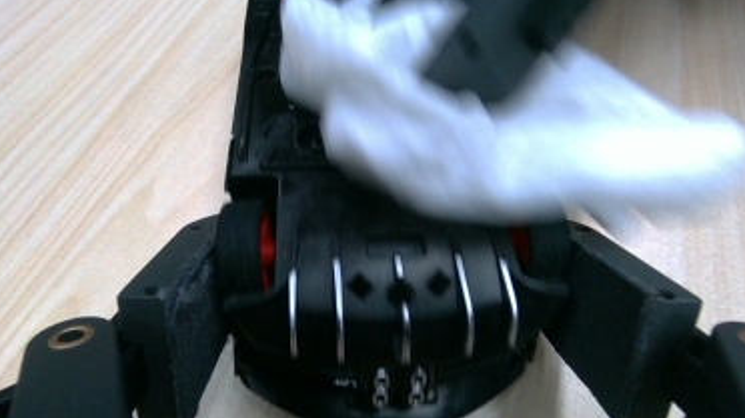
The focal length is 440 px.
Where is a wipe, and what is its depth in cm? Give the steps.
Location: (479, 153)
Opposite edges: (283, 36), (669, 203)
Size in the image = sqrt((669 - 283)^2 + (203 - 36)^2) = 421 px
Real size ≈ 6.8 cm
Distance from the camera = focal length * real size / size in the image = 440 * 6.8 / 421 = 7.1 cm
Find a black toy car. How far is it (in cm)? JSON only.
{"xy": [391, 273], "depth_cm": 7.2}
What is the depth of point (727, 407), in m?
0.050
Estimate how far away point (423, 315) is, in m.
0.070
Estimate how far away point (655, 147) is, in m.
0.068
